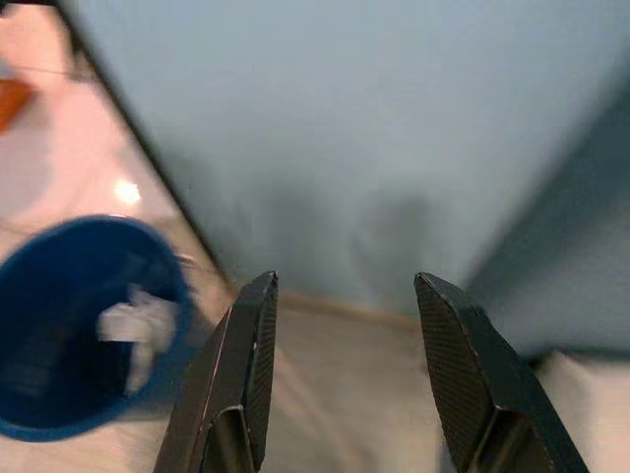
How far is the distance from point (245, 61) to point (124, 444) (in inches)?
28.18

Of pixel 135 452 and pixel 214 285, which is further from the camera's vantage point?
pixel 214 285

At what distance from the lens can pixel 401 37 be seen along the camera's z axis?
244 mm

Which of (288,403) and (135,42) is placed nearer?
(135,42)

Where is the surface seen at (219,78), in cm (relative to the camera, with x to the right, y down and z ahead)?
(-7.6, -12.2, 31.6)

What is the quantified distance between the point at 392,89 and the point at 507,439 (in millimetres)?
252

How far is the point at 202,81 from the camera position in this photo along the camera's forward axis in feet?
1.06

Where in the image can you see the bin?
[69,326]

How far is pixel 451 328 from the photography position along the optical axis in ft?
0.28

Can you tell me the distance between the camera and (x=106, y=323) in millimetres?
738

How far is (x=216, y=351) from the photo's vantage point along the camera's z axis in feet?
0.26

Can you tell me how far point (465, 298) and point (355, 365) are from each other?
789 millimetres

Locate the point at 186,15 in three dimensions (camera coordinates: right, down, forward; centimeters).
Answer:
(-8.8, -14.8, 27.2)

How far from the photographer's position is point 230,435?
67 mm

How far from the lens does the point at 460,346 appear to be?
0.08 m

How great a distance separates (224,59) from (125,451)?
0.71m

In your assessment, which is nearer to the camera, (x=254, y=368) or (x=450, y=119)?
(x=254, y=368)

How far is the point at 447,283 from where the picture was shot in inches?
4.05
